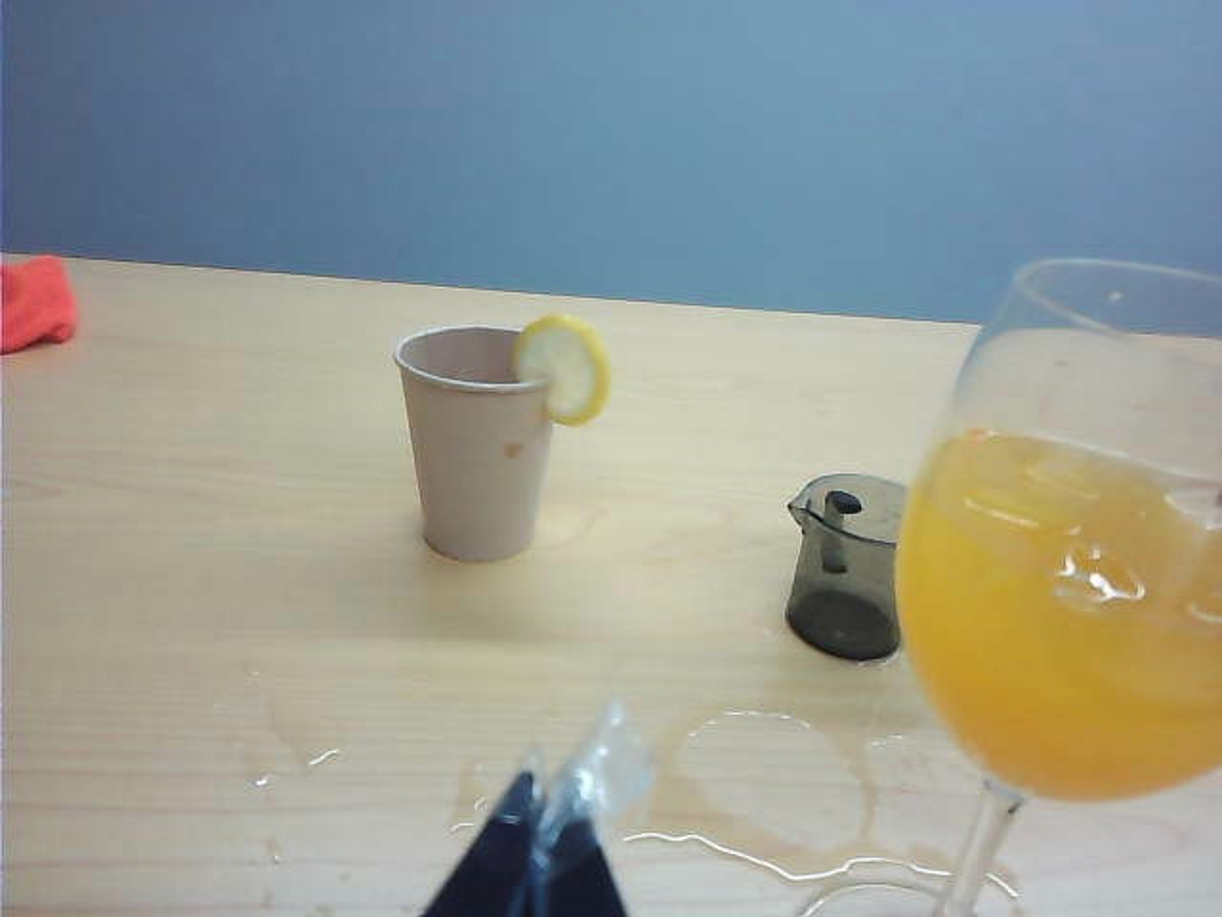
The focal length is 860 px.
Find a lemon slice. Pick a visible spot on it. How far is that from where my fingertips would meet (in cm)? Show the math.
Where the fingertips would meet: pixel (542, 808), depth ≈ 9.5 cm
Lemon slice: pixel (558, 348), depth ≈ 35.9 cm
Forward = object depth - fingertip depth = 35.9 - 9.5 = 26.4 cm
Right of the fingertips ≈ -1.9 cm
Down from the fingertips ≈ -8.5 cm
Total distance = √(forward² + right² + down²) = √(26.4² + (-1.9)² + (-8.5)²) = 27.8 cm
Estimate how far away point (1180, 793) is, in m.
0.318
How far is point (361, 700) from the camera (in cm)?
31.9
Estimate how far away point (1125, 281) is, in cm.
80.8
